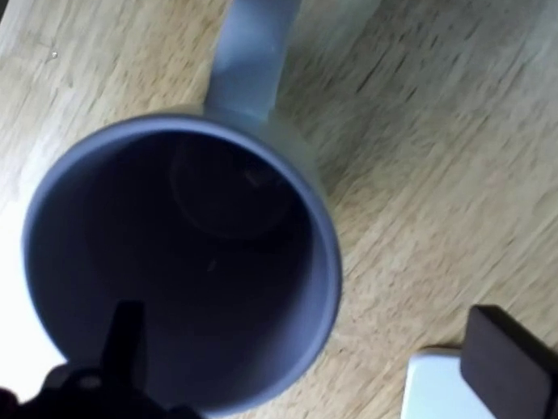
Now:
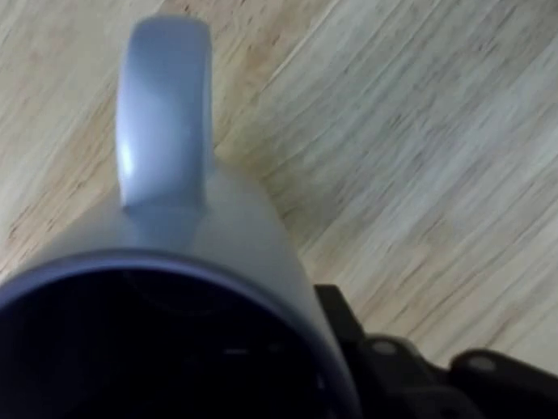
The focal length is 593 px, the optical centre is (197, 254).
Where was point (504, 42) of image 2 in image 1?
out of view
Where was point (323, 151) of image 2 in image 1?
out of view
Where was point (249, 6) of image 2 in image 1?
out of view
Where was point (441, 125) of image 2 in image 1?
out of view
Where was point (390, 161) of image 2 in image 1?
out of view
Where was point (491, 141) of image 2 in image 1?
out of view
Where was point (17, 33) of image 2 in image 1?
out of view
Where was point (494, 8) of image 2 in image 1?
out of view
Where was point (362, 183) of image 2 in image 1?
out of view
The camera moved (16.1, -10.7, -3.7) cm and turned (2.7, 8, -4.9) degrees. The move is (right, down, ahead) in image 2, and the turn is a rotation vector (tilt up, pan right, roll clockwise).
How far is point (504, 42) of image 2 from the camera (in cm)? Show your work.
In image 1: out of view, so can't triangulate
Estimated depth ~ 23.1 cm
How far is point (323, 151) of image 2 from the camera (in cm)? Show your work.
In image 1: out of view, so can't triangulate
Estimated depth ~ 24.9 cm
